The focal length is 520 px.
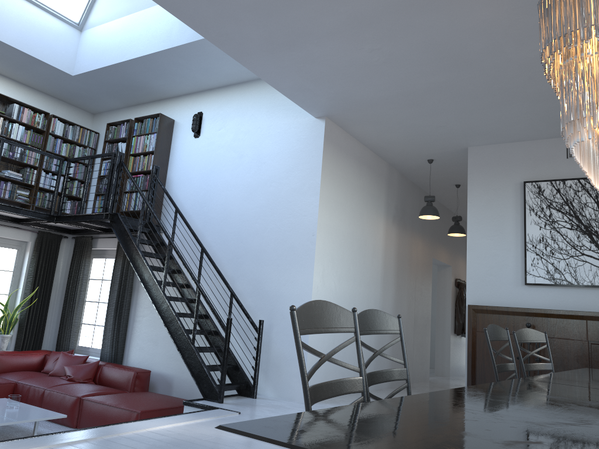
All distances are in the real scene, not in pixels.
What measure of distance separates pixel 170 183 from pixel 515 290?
483 centimetres

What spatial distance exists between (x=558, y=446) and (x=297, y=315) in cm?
71

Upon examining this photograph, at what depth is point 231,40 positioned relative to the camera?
15.5 feet

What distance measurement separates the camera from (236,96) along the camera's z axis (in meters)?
7.19

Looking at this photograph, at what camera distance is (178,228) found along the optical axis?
6802 mm

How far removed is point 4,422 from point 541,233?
19.9ft

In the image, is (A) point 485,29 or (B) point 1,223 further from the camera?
(B) point 1,223

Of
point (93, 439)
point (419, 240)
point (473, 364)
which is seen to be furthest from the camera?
point (419, 240)

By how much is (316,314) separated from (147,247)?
6279mm

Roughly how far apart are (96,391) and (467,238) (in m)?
4.94

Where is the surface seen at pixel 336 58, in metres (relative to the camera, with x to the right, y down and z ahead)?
(0.35, -1.37, 4.89)

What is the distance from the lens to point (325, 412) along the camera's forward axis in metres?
1.13

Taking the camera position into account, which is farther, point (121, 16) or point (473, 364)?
point (121, 16)

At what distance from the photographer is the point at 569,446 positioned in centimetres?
99

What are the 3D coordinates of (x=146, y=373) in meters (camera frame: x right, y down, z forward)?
(-1.96, 2.18, 6.65)

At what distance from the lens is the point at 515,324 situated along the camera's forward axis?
613 cm

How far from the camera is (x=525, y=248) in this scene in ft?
20.5

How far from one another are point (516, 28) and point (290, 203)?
3154mm

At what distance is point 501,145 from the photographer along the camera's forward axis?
672 cm

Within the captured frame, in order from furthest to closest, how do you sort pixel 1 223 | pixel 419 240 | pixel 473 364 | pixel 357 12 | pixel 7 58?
pixel 419 240 → pixel 1 223 → pixel 7 58 → pixel 473 364 → pixel 357 12

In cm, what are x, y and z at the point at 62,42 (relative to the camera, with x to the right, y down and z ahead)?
(-334, -227, 731)

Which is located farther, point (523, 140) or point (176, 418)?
point (523, 140)

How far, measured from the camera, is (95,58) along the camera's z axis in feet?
23.7
